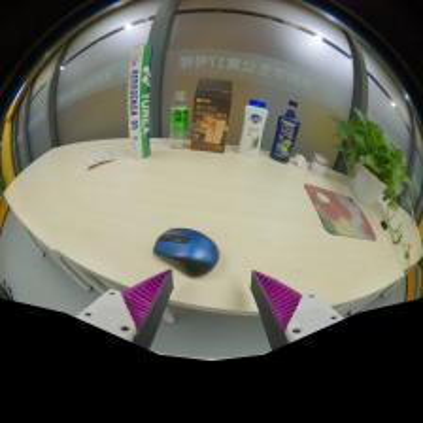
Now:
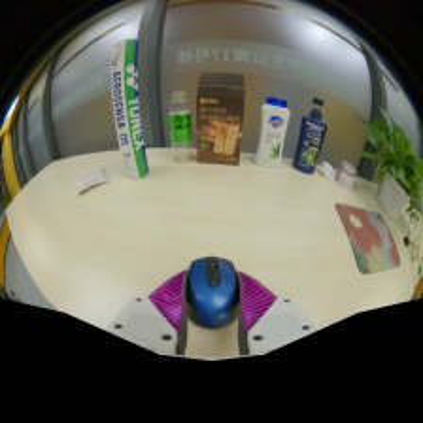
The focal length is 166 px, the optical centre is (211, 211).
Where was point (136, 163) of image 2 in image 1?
[142, 145]
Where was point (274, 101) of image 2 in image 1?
[255, 102]
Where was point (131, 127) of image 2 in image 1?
[141, 115]
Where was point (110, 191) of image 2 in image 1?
[117, 166]
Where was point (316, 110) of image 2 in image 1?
[290, 110]
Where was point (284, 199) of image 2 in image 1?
[258, 176]
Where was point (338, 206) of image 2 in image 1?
[307, 186]
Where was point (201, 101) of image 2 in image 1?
[197, 100]
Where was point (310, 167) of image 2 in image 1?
[284, 157]
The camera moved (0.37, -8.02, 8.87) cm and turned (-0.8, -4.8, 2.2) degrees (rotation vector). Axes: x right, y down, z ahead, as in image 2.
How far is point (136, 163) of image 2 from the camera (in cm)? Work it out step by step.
In image 1: (142, 145)
Lens distortion: too large to triangulate
Depth by eye: about 36.4 cm
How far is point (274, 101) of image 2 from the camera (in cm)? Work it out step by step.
In image 1: (255, 102)
Lens distortion: too large to triangulate
Depth by eye: about 31.9 cm
